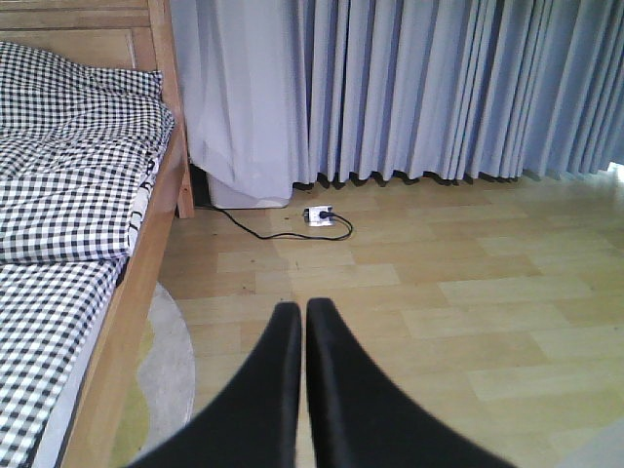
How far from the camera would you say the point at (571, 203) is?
It's about 213.6 centimetres away.
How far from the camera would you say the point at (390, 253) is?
It's about 177.7 centimetres away.
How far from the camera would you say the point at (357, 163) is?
It's about 222.0 centimetres away.
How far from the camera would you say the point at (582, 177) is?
It's about 235.0 centimetres away.
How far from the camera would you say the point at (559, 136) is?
It's about 223.7 centimetres away.
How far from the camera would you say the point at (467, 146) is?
It's about 217.8 centimetres away.
